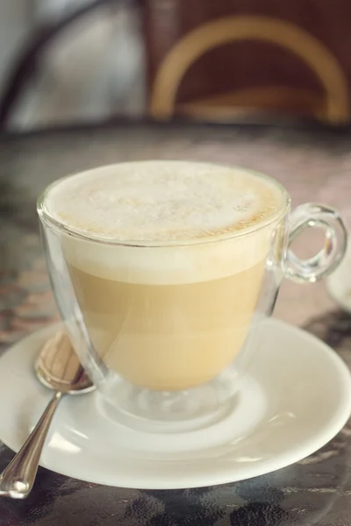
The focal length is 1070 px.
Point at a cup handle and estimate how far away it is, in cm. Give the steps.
Position in the image: (328, 249)
Edges: (306, 282), (325, 205)
Span in pixels = √((325 − 306)² + (282 − 205)²) = 79 px
Physical span ≈ 3.1 cm
Depth = focal length × physical span ÷ span in pixels = 1070 × 3.1 ÷ 79 = 42.0 cm
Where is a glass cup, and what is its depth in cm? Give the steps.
Position in the image: (177, 309)
Edges: (77, 348), (346, 243)
Span in pixels = √((346 − 77)² + (348 − 243)²) = 289 px
Physical span ≈ 10.7 cm
Depth = focal length × physical span ÷ span in pixels = 1070 × 10.7 ÷ 289 = 39.6 cm
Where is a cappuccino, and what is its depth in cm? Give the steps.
Position in the image: (166, 263)
Edges: (155, 161), (180, 389)
Span in pixels = √((180 − 155)² + (389 − 161)²) = 229 px
Physical span ≈ 8.4 cm
Depth = focal length × physical span ÷ span in pixels = 1070 × 8.4 ÷ 229 = 39.2 cm
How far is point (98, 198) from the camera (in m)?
0.403
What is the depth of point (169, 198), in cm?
39.9
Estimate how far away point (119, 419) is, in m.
0.389
